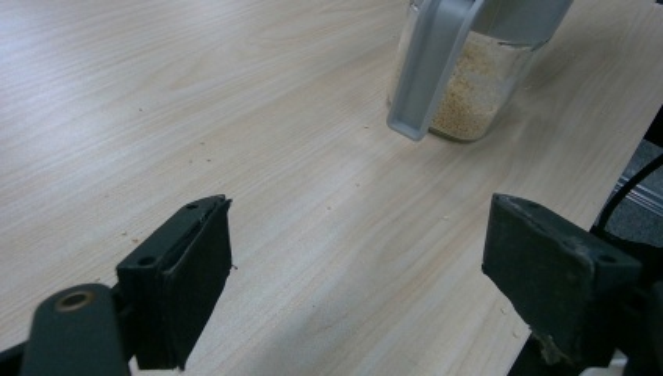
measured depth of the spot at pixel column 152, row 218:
0.162 metres
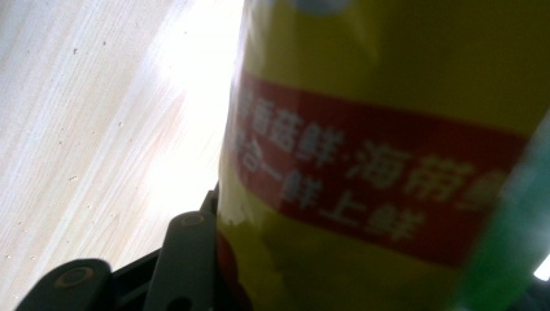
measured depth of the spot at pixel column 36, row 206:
0.175 metres
